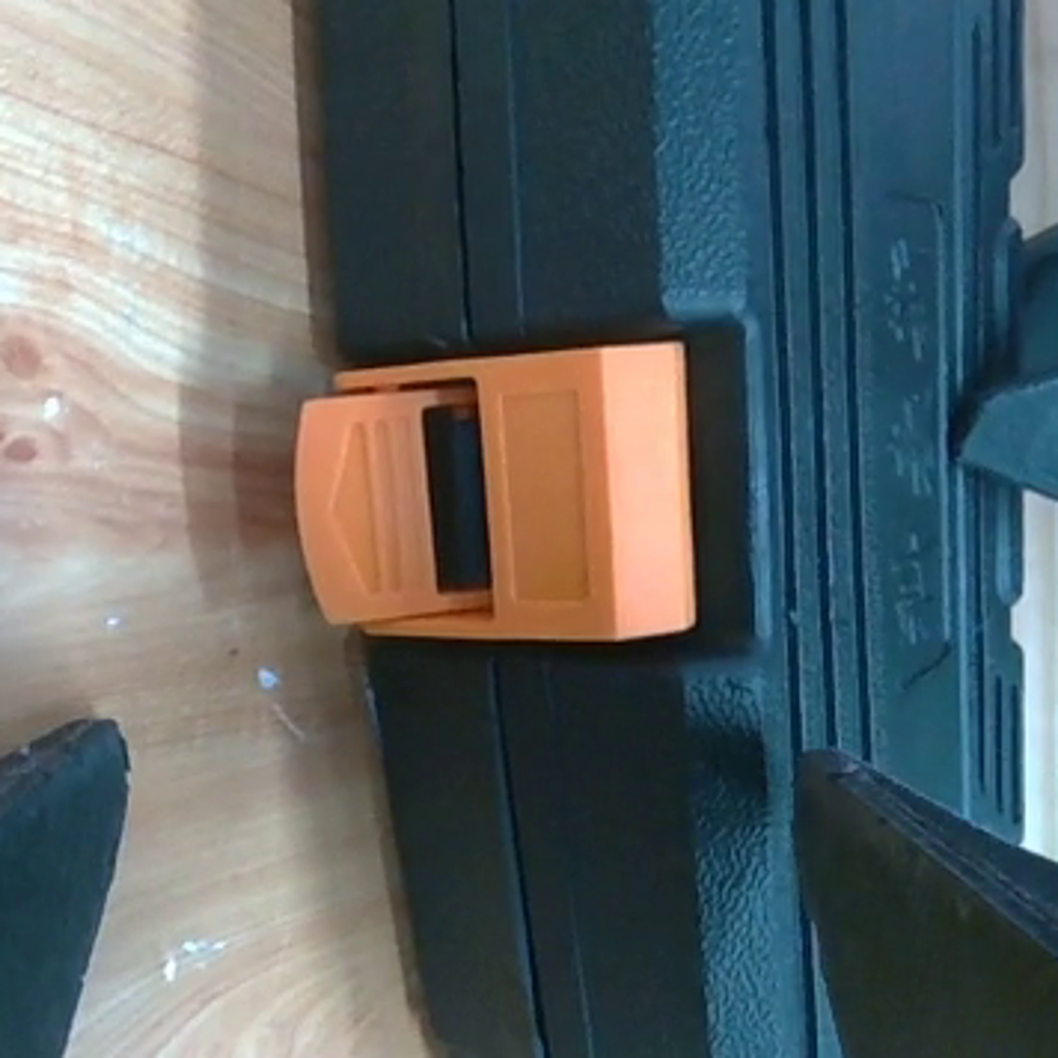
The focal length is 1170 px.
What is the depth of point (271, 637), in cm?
17.3
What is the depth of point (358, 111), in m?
0.158
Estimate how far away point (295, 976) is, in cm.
18.1
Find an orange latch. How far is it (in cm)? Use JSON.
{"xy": [491, 500], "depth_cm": 14.9}
